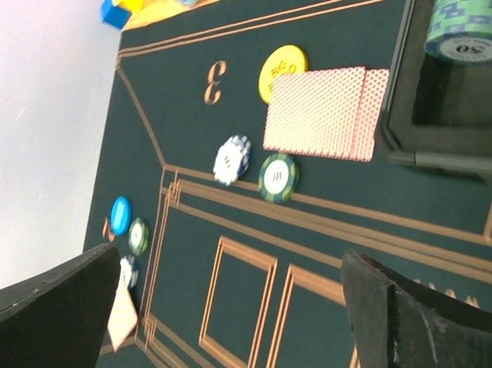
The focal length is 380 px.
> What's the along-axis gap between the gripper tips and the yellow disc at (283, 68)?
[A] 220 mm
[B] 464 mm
A
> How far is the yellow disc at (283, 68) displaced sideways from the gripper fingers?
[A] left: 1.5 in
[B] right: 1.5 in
B
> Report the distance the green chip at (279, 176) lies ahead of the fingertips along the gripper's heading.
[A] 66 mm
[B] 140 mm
B
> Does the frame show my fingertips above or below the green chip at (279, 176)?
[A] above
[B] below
B
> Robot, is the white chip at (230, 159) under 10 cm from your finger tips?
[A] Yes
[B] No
B
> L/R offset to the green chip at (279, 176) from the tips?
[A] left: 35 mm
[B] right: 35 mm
B
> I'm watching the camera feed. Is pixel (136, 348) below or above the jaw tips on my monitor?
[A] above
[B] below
B
